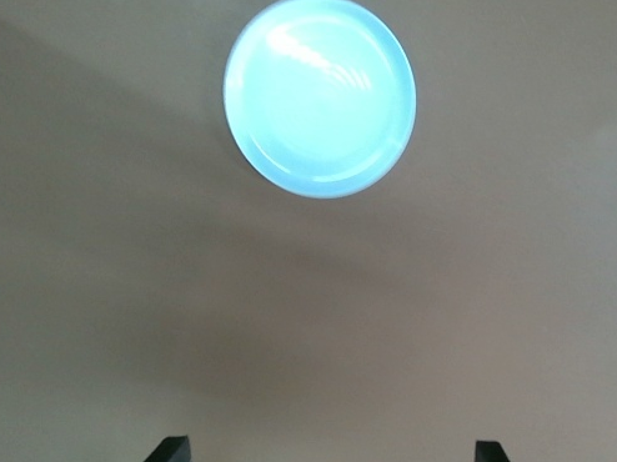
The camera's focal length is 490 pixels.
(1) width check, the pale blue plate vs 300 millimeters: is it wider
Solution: No.
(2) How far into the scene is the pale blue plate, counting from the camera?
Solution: The scene depth at the pale blue plate is 477 millimeters.
